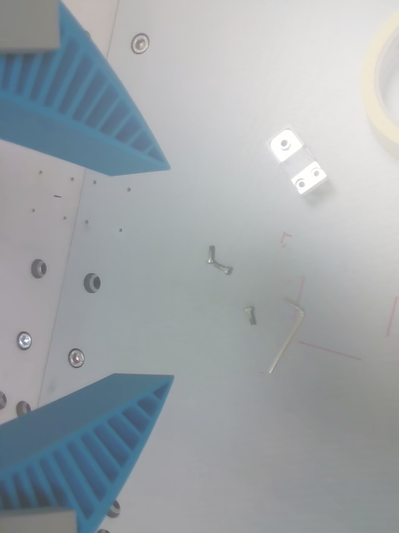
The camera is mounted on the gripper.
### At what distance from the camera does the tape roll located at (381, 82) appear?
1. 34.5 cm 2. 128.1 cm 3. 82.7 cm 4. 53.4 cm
1

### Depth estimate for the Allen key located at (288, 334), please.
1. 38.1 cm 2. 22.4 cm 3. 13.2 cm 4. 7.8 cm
1

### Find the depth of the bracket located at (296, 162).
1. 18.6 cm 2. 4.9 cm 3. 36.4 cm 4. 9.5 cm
3

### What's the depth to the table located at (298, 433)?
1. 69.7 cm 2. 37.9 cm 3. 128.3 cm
2

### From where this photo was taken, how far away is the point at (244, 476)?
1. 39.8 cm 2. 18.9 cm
1

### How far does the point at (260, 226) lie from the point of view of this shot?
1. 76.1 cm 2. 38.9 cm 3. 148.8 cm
2

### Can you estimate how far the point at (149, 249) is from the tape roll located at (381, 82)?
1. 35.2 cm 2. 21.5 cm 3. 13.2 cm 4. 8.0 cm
2

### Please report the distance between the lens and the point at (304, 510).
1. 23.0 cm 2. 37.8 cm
2

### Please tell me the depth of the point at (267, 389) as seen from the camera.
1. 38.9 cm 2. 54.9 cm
1

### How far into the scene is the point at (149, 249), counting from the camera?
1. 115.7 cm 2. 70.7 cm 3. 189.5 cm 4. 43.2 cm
4

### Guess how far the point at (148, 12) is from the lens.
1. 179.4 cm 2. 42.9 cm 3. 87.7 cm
2

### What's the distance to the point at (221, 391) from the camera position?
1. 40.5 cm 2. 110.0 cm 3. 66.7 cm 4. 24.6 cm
1

